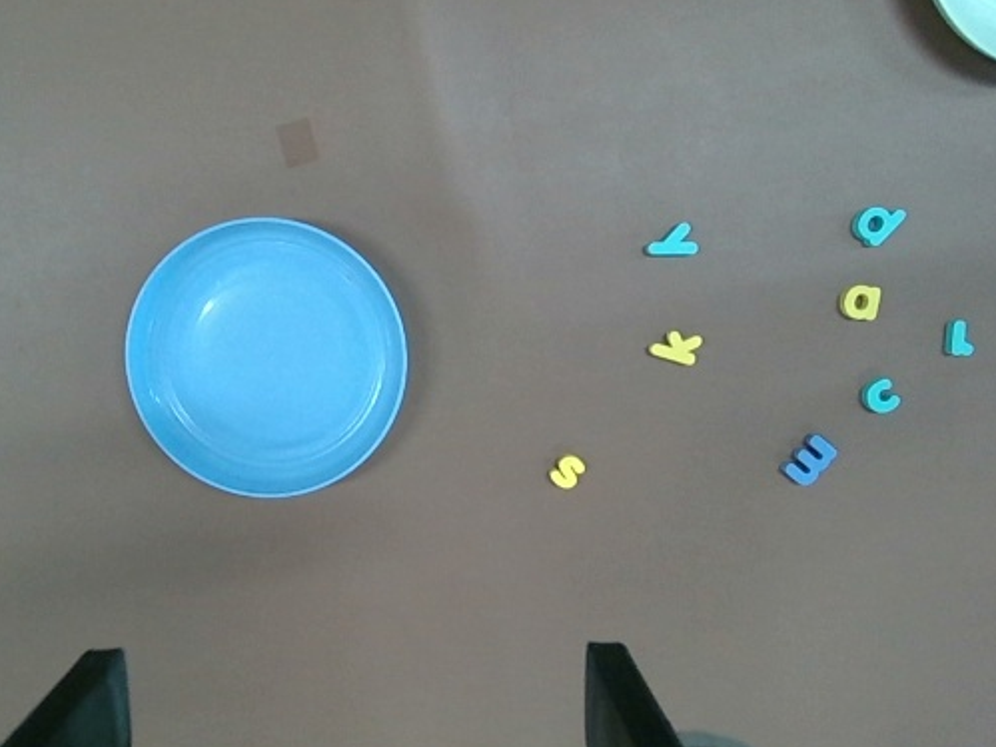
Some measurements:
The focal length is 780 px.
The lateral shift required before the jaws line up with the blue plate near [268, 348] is 9.2cm left.
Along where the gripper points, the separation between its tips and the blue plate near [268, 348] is 39.9cm.
